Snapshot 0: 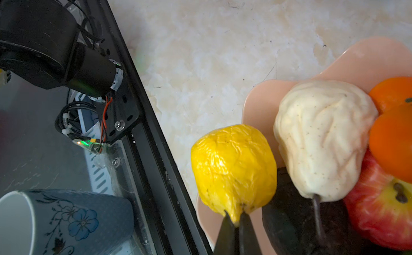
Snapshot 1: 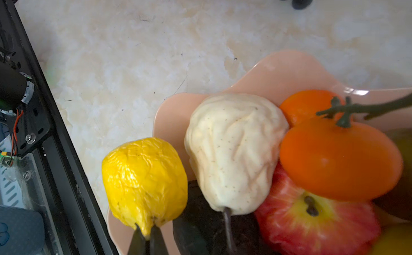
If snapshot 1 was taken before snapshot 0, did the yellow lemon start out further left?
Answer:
yes
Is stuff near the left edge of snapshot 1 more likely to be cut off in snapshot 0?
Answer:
no
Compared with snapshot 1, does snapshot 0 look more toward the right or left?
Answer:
left
